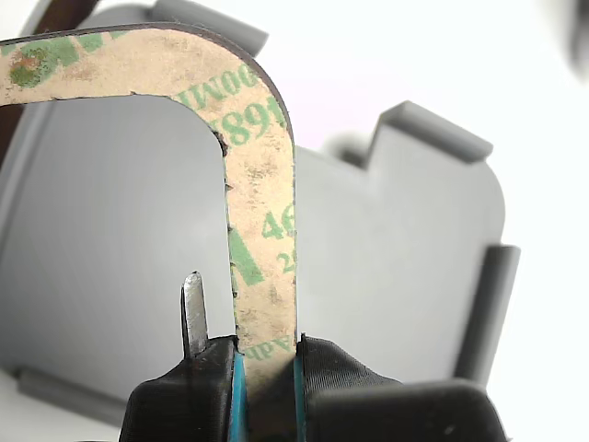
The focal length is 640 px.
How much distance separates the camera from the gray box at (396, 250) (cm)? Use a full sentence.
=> Seen from the camera, the gray box at (396, 250) lies at a depth of 31.7 cm.
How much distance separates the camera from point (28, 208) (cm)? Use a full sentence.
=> Seen from the camera, point (28, 208) lies at a depth of 27.1 cm.
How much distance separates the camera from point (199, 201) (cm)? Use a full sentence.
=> Seen from the camera, point (199, 201) lies at a depth of 29.4 cm.
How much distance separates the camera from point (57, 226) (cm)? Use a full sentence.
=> Seen from the camera, point (57, 226) lies at a depth of 27.5 cm.
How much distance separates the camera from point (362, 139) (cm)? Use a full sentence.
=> Seen from the camera, point (362, 139) lies at a depth of 35.3 cm.
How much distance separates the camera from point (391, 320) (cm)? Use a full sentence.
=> Seen from the camera, point (391, 320) lies at a depth of 31.4 cm.
